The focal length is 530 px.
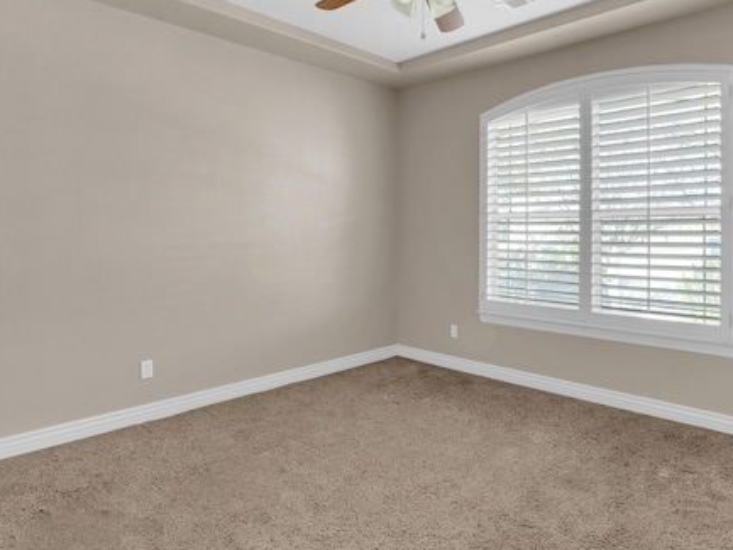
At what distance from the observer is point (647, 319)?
335 centimetres

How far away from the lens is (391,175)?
16.5 ft

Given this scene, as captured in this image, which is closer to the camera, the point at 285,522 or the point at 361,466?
the point at 285,522

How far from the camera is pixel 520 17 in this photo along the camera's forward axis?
338 cm

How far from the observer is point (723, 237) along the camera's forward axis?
298 centimetres

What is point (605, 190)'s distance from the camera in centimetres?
352

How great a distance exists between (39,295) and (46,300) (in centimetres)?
4

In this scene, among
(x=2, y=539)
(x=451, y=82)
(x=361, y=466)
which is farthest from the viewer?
(x=451, y=82)

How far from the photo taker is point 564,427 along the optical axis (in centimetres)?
324

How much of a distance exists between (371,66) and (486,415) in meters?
2.88

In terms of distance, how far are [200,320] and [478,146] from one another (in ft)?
8.41

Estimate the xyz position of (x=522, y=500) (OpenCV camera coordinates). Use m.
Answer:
(0.71, 1.01, 2.39)

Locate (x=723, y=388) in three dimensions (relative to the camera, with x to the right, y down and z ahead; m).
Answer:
(2.17, 0.69, 3.08)

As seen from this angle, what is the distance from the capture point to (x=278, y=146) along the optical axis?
13.7ft

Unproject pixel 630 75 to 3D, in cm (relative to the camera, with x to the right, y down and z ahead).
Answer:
(175, -132, 332)

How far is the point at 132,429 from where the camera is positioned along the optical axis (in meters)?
3.46

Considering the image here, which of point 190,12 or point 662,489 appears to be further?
point 190,12

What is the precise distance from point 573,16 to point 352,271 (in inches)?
105

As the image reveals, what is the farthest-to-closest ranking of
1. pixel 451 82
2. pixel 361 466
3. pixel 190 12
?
pixel 451 82
pixel 190 12
pixel 361 466

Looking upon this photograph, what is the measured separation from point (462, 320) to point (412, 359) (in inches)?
27.9

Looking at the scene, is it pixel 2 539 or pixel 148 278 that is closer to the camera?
pixel 2 539

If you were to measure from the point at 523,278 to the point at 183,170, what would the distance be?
2606mm

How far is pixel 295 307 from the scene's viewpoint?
4371 millimetres
